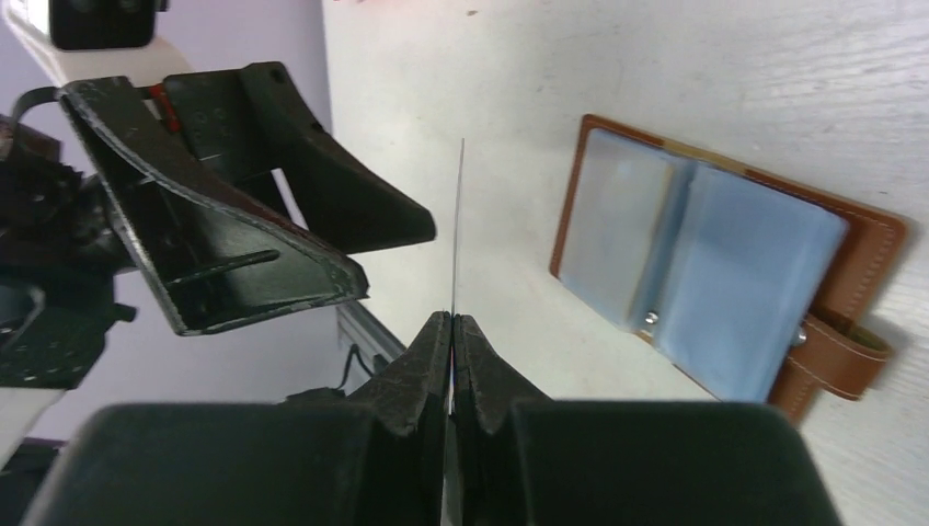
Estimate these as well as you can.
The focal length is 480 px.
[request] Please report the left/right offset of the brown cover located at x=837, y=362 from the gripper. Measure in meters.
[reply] right: 0.138m
